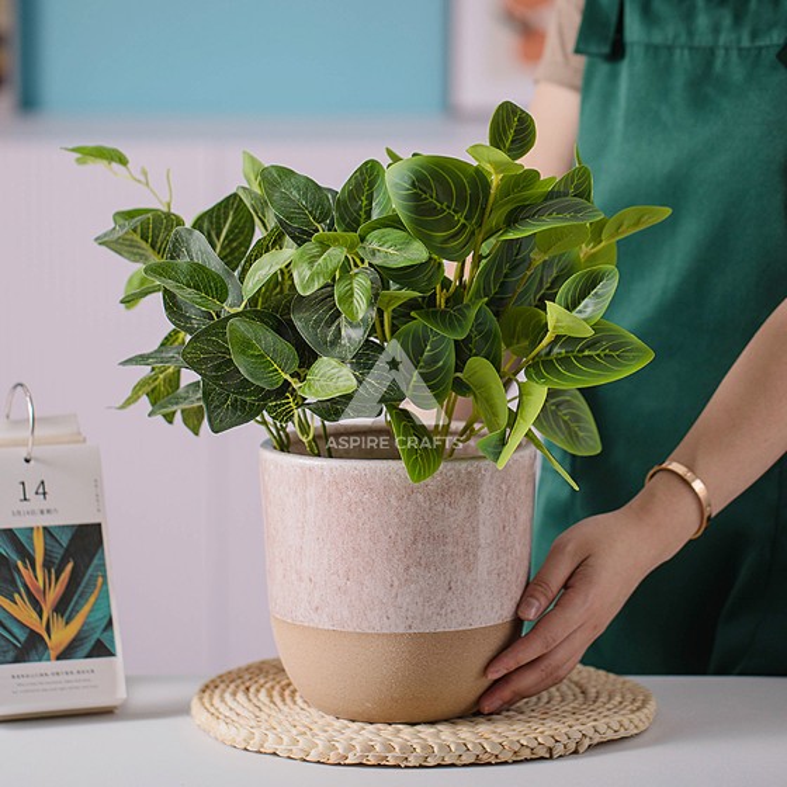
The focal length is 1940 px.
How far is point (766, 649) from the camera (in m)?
1.599
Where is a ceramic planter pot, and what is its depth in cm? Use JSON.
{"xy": [392, 575], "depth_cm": 114.8}
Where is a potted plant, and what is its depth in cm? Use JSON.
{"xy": [398, 364], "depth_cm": 111.2}
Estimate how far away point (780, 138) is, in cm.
156.1
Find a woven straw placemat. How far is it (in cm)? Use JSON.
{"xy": [457, 739], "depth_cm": 115.1}
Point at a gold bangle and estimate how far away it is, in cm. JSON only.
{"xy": [694, 485], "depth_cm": 131.9}
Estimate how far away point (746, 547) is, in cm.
161.3
